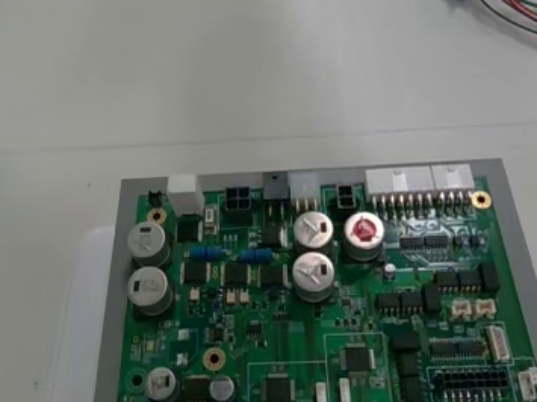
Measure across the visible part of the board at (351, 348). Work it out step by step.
Real size: about 17.2 cm
Edge pixels: (122, 354), (529, 345)
Apparent size = sqrt((529 - 122)^2 + (354 - 345)^2) = 407 px
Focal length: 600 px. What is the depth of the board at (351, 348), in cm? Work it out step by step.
Depth = focal length * real size / apparent size = 600 * 17.2 / 407 = 25.4 cm
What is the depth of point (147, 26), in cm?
58.5
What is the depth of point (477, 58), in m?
0.520
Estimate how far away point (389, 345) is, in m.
0.249
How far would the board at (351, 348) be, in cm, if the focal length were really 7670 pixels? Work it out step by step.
Depth = focal length * real size / apparent size = 7670 * 17.2 / 407 = 324.1 cm
